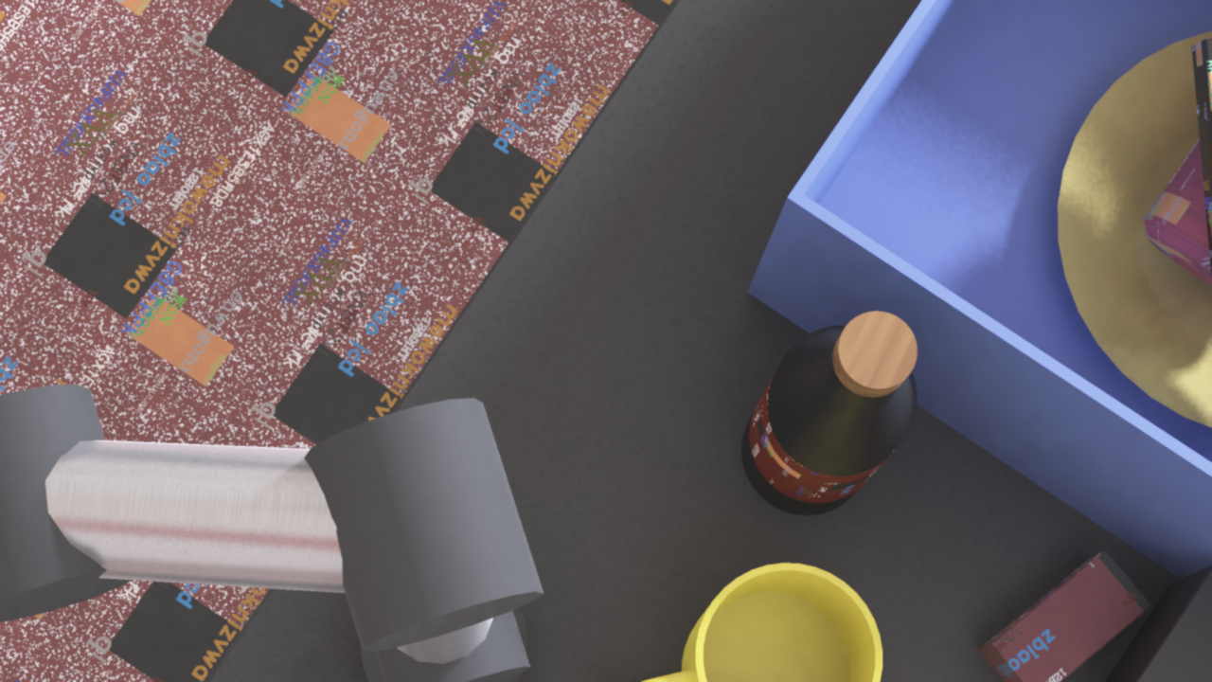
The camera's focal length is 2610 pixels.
Operator: How much farther off is the spot at (71, 204) than the box located at (1067, 623)?
Robot: 3.3 feet.
Operator: Distance from camera to the spot at (473, 59) minus distance to the spot at (873, 136): what is it?
Robot: 3.2 feet.
Operator: What's nearer the camera in this picture, the spot at (660, 290) or the bottle located at (832, 414)?
Robot: The bottle located at (832, 414).
Operator: From this vantage point, how far off is the spot at (1114, 374)?
Robot: 4.0 feet.
Operator: Which object lies further away from the lens, the spot at (985, 214) or the spot at (138, 302)?
Robot: The spot at (138, 302).
